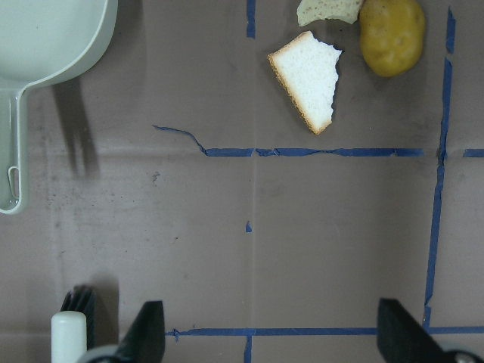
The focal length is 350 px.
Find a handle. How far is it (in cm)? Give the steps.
Position in the image: (13, 178)
Edges: (13, 89), (13, 213)
Span in the image = 213 - 89 = 124 px
True span ≈ 12.7 cm
Depth = focal length · true span / span in the image = 350 · 12.7 / 124 = 35.8 cm
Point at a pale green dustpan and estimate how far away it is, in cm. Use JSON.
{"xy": [53, 39], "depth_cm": 40.9}
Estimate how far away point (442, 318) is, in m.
0.471
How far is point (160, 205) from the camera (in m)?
0.444
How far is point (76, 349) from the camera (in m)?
0.435
